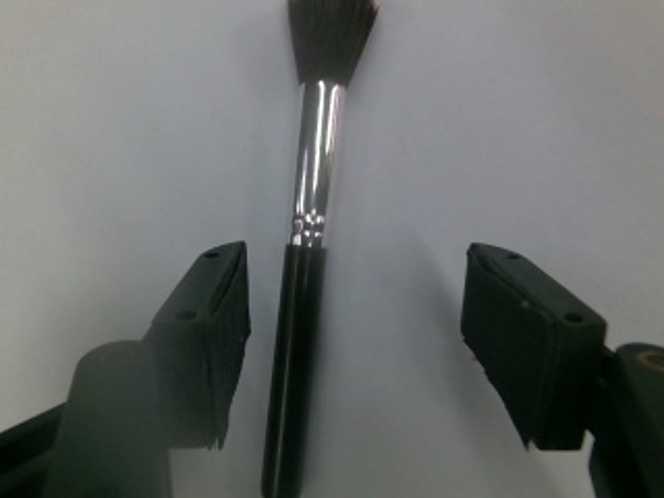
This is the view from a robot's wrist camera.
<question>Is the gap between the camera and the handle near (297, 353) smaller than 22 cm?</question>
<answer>yes</answer>
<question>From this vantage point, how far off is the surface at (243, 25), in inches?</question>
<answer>5 in</answer>
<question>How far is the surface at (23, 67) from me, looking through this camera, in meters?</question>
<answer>0.14 m</answer>
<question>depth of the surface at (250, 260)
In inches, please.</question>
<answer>5 in</answer>
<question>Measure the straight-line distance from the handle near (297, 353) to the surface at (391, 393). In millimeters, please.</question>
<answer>31 mm</answer>
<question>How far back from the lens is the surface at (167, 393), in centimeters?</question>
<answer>6 cm</answer>
